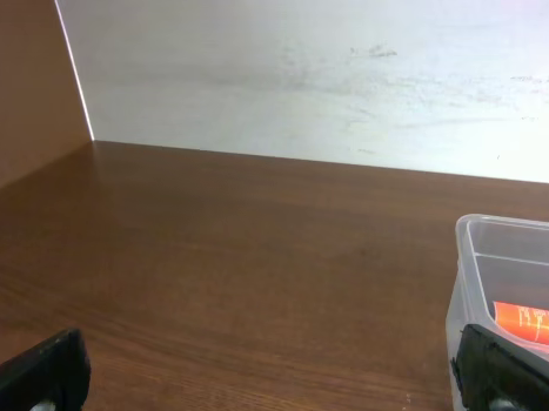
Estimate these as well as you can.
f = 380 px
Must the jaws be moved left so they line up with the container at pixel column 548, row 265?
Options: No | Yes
No
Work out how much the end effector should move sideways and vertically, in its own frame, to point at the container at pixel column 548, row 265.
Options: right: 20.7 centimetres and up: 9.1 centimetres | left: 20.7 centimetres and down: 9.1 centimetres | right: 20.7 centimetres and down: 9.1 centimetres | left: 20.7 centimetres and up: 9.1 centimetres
right: 20.7 centimetres and down: 9.1 centimetres
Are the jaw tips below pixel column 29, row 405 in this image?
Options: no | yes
no
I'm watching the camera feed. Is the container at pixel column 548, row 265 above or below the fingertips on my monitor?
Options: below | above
above
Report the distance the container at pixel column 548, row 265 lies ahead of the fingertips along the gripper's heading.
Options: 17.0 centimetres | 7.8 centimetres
17.0 centimetres
